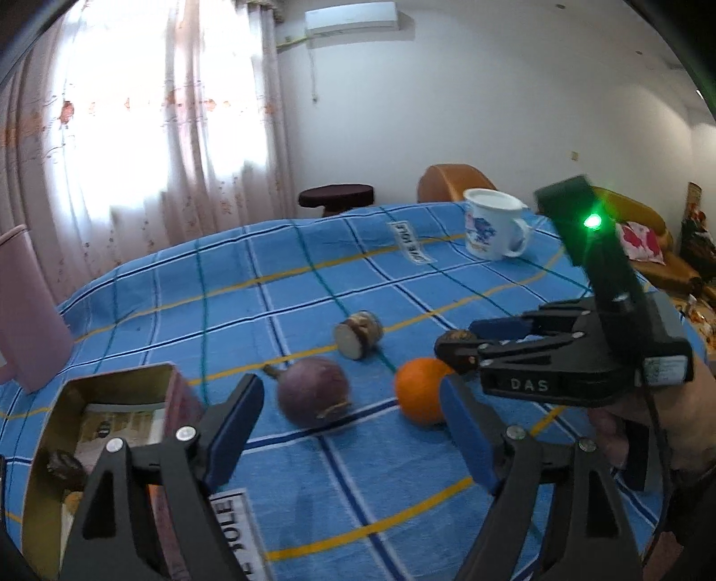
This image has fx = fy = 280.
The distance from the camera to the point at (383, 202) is 238.7 centimetres.
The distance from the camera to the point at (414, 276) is 35.1 centimetres.
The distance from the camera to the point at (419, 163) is 216.5 centimetres.
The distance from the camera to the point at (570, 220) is 8.6 centimetres.
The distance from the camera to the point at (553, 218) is 9.3 centimetres.
